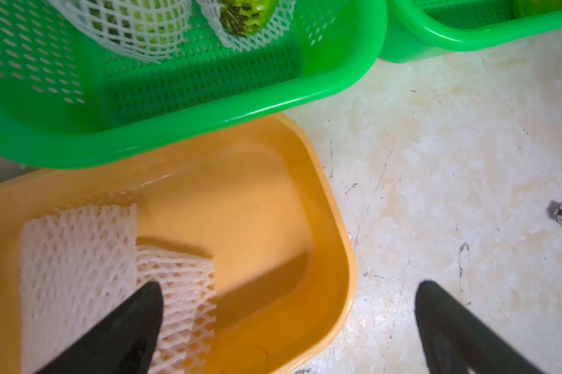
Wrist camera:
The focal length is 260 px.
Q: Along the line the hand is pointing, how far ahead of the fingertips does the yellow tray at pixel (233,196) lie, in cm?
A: 13.0cm.
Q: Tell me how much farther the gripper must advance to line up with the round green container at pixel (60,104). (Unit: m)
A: 0.119m.
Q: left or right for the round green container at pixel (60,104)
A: Left.
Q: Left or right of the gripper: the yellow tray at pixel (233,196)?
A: Left.
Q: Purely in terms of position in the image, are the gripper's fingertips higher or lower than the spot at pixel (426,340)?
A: Higher.
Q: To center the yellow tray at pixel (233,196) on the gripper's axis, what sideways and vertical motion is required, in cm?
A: Left 4.9cm, then down 5.4cm.
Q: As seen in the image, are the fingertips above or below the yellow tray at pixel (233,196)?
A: Below.
